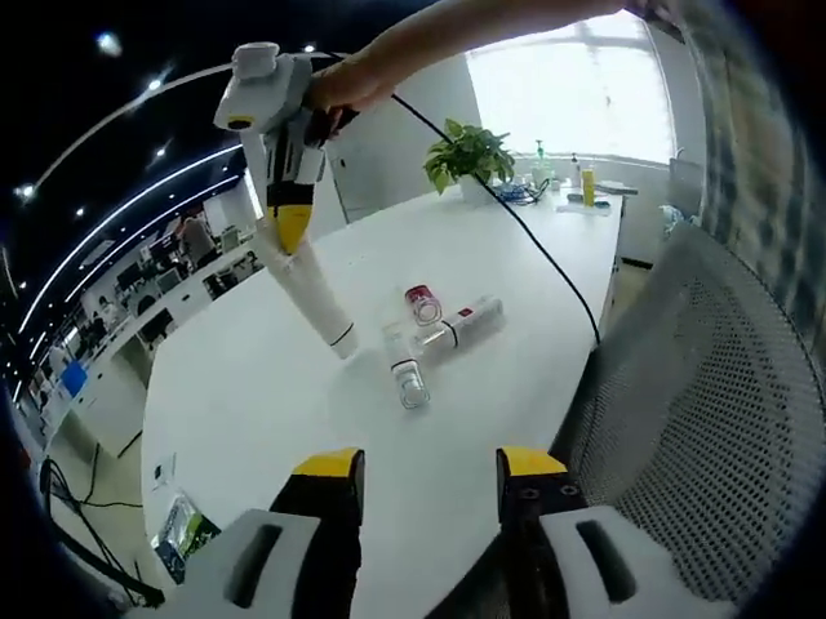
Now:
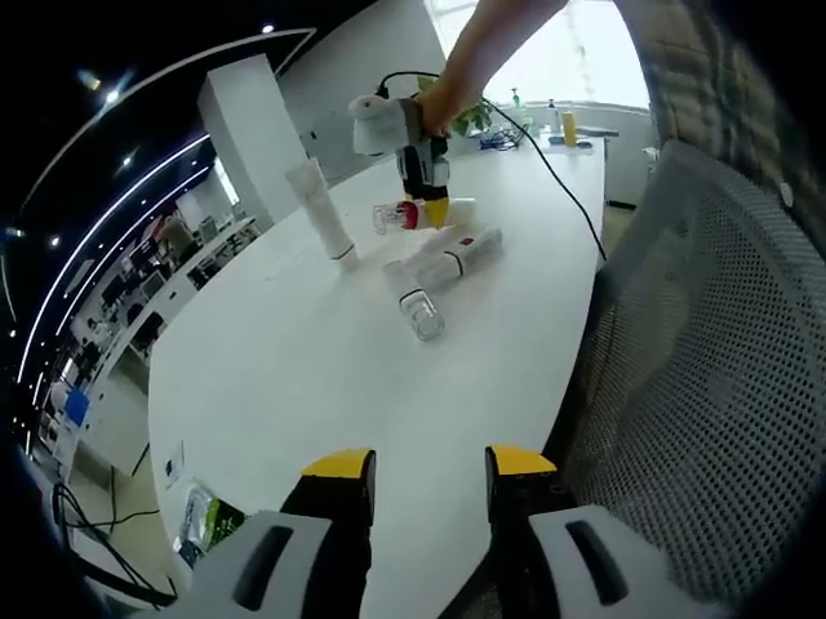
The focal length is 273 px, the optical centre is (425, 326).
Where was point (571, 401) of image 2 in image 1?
hidden
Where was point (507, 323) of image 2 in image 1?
[491, 401]
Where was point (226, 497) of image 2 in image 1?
[209, 515]
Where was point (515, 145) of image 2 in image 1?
[534, 200]
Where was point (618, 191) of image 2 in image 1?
[633, 249]
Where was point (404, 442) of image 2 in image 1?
[375, 502]
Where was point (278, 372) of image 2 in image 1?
[271, 410]
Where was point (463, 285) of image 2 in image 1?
[456, 359]
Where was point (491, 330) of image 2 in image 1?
[474, 407]
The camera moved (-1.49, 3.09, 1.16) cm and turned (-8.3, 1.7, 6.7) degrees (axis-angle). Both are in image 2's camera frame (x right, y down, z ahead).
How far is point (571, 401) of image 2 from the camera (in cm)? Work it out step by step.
Match in image 1: hidden, so can't triangulate
Depth by eye ≈ 18.0 cm
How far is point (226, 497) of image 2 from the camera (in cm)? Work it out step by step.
Match in image 1: (209, 515)
Lens distortion: too large to triangulate
Depth by eye ≈ 18.0 cm
